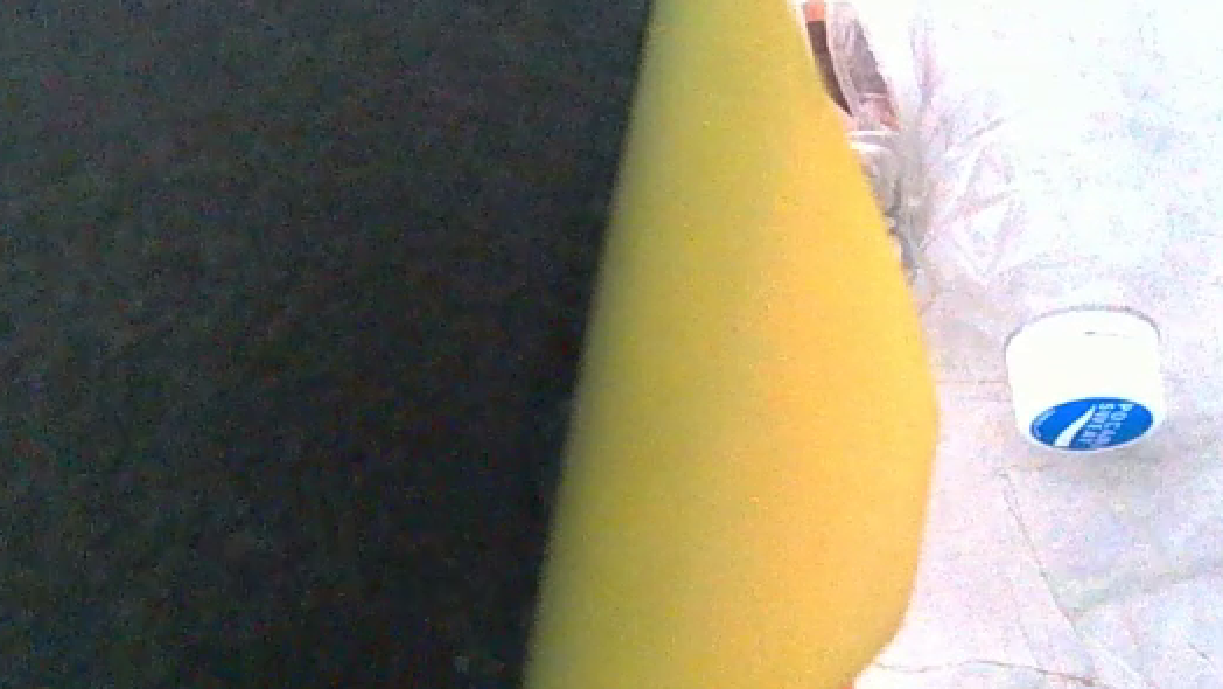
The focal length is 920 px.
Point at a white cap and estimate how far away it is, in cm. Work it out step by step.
Location: (1084, 365)
Endpoints: (1078, 309), (1093, 450)
Size in the image = √((1093 − 1078)² + (450 − 309)²) = 142 px
Real size ≈ 3.5 cm
Depth = focal length × real size ÷ size in the image = 920 × 3.5 ÷ 142 = 22.7 cm
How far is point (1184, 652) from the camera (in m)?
0.206
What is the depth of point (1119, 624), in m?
0.216
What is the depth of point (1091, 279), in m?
0.214
